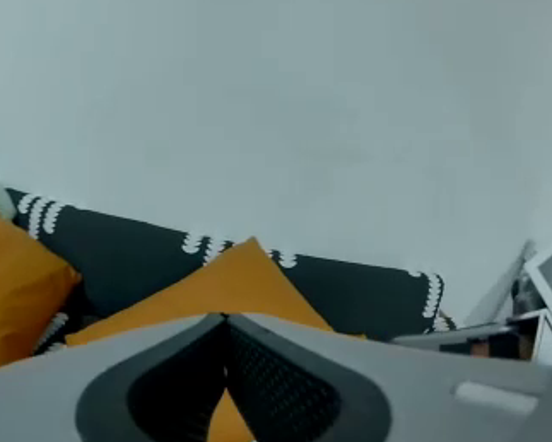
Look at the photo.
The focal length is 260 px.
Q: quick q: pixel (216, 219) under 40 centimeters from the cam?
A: No.
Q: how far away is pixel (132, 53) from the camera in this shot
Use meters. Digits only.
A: 0.538
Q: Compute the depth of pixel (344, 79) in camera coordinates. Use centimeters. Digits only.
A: 60.6
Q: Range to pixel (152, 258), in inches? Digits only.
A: 26.2
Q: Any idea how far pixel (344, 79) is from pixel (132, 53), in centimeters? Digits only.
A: 57.6
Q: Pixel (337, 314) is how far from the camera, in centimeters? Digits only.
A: 72.9
